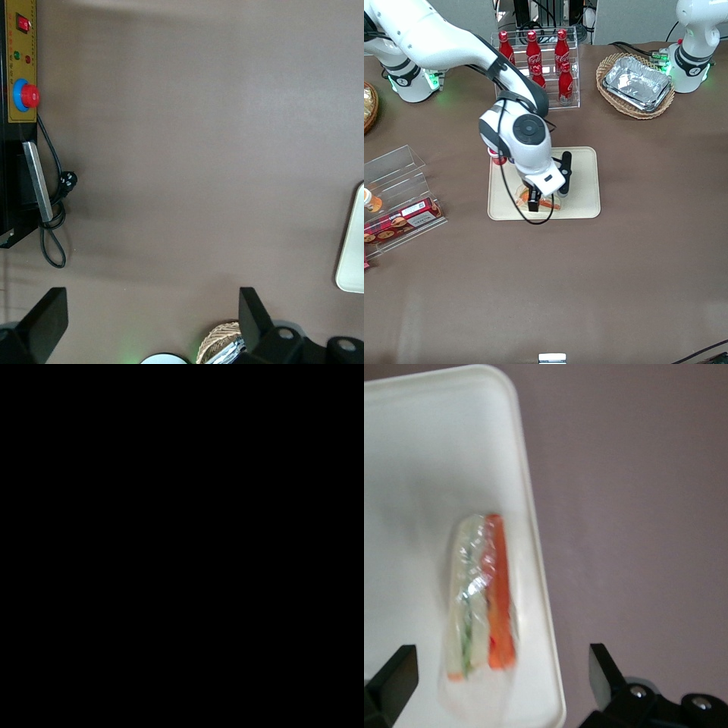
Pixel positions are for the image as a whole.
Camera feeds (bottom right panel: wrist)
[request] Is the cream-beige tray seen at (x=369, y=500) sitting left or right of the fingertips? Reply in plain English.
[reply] Looks like left.
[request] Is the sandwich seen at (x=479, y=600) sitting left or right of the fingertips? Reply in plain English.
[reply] Looks like left.
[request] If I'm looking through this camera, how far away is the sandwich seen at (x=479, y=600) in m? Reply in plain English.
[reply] The camera is 0.285 metres from the sandwich seen at (x=479, y=600).
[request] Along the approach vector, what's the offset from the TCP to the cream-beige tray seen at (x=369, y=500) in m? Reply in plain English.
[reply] 0.133 metres ahead.
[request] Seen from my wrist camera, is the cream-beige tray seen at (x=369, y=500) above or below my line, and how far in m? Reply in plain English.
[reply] Estimate: 0.080 metres up.
